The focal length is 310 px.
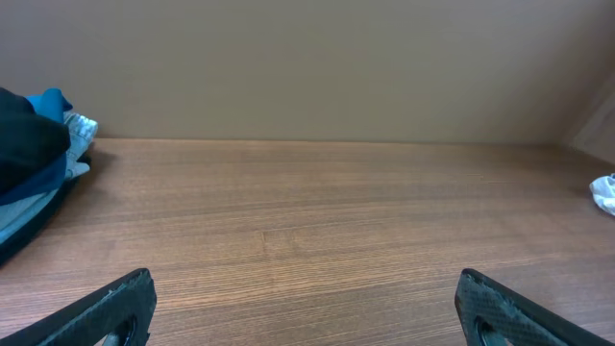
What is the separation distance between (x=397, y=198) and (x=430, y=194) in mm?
67

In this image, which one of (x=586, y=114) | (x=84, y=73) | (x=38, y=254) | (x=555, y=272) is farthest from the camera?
(x=586, y=114)

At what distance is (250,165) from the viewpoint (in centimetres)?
53.1

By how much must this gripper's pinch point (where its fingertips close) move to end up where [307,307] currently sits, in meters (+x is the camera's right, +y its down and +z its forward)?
(-0.001, 0.094, 0.204)

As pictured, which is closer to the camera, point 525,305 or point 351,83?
point 525,305

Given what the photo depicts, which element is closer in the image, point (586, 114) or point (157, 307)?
point (157, 307)

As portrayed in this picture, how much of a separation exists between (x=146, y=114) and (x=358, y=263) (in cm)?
44.6

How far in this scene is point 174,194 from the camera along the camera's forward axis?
0.43 m

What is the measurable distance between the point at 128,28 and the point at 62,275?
36.7cm

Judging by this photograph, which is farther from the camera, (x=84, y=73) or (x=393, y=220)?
(x=84, y=73)

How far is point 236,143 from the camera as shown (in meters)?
0.60

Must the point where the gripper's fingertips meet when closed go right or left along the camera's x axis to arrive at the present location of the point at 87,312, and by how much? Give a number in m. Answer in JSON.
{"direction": "left", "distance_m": 0.047}

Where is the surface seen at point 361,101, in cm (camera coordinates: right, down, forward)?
(10.7, -14.8, 63.5)

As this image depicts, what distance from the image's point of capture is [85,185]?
16.49 inches

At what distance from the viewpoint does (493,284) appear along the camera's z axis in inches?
3.17

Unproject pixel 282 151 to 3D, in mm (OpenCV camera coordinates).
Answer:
(-51, -43, 597)

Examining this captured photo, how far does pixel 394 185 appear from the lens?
21.18 inches

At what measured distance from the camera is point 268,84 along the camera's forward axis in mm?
570

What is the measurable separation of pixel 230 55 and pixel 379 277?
16.54 inches

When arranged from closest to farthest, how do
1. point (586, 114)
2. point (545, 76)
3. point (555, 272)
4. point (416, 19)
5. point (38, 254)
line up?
point (38, 254) → point (555, 272) → point (416, 19) → point (545, 76) → point (586, 114)

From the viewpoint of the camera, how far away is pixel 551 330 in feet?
0.20

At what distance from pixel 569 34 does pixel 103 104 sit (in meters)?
0.94

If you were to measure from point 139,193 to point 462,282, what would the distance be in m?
0.43

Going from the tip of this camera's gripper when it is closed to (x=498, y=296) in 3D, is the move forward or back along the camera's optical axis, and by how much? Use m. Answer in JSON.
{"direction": "back", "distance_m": 0.019}

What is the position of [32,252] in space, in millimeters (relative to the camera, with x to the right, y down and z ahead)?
(-280, 79, 312)

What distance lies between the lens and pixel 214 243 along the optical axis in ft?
1.18

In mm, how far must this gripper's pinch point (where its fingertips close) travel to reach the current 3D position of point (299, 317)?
217
